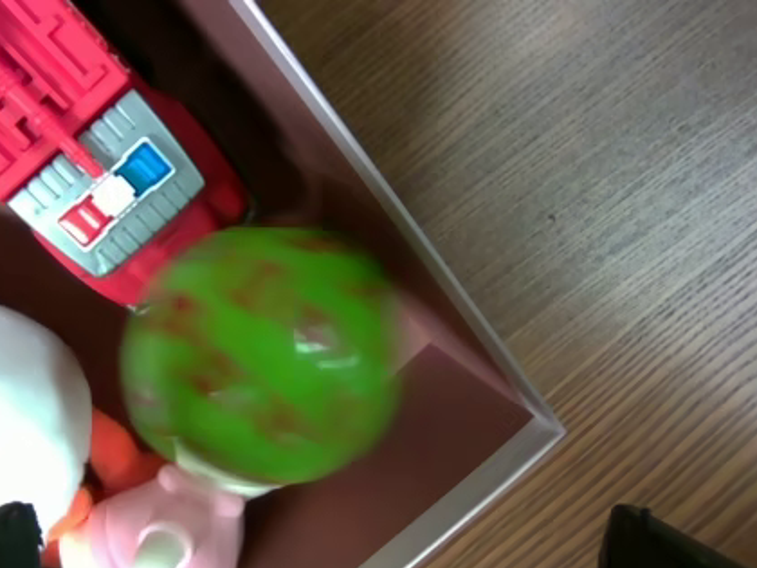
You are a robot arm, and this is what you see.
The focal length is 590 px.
Horizontally speaking, is the green ball between the red toy truck and the left edge of the image?
no
Suppose this picture is shown in an ordinary, unmirrored preview. Does the red toy truck appear on the left or right side of the green ball?
left
Starting a slow downward pan at the top of the picture, which would a viewer see before the other: the red toy truck or the green ball?
the red toy truck
Viewed upside down, would the red toy truck look lower in the photo than the green ball?
yes
